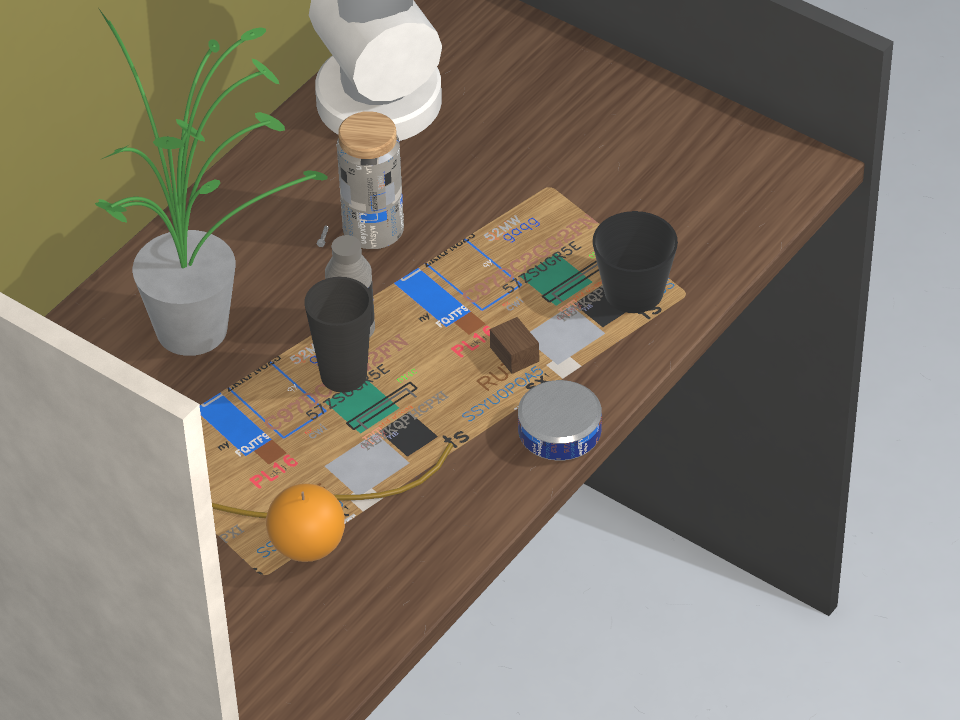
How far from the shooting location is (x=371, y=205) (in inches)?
135.01

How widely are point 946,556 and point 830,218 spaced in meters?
0.723

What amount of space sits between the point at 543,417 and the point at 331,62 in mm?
582

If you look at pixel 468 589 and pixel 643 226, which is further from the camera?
pixel 643 226

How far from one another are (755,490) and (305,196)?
829 mm

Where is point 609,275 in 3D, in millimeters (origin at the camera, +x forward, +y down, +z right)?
(3373, -88, 135)

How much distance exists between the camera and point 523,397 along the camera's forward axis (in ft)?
10.807

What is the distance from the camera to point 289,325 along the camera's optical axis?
11.198 feet

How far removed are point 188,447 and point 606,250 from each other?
37.49 inches

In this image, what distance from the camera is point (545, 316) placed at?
341.4cm

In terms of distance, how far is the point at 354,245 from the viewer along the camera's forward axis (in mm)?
3318

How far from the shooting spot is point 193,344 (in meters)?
3.370

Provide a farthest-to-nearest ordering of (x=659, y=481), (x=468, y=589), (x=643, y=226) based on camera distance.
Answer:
1. (x=659, y=481)
2. (x=643, y=226)
3. (x=468, y=589)

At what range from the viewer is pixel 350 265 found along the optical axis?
3.320 metres

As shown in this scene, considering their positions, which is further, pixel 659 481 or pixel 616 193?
pixel 659 481

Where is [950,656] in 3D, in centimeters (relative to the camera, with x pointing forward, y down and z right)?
(410.1, 37.5, 59.4)

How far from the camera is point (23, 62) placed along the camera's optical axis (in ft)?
11.313
